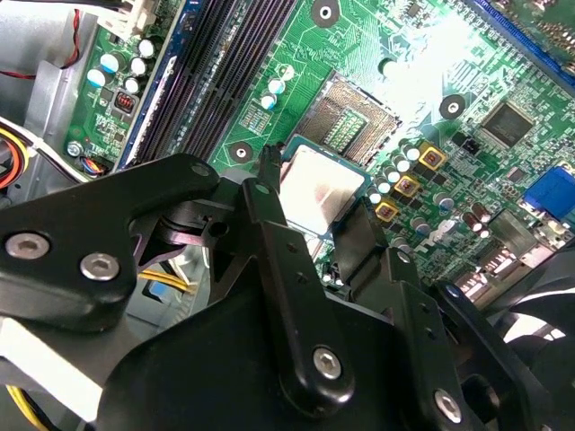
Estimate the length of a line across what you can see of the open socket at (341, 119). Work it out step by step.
Physical span: about 4.1 cm
Edges: (314, 101), (382, 146)
Apparent span = sqrt((382 - 314)^2 + (146 - 101)^2) = 82 px
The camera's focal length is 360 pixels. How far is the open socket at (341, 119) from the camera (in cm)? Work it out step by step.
Distance = focal length * physical span / apparent span = 360 * 4.1 / 82 = 18.0 cm
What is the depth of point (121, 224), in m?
0.076
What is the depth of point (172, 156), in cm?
10.6
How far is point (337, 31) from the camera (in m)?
0.154
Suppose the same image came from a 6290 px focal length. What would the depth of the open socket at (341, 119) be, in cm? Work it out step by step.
Distance = focal length * physical span / apparent span = 6290 * 4.1 / 82 = 314.5 cm
